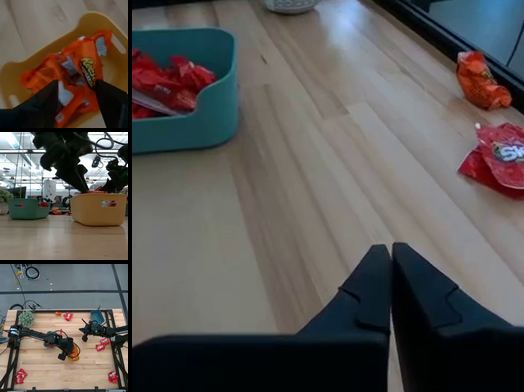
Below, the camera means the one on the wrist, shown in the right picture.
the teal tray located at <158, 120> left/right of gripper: Left
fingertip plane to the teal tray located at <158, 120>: 161 mm
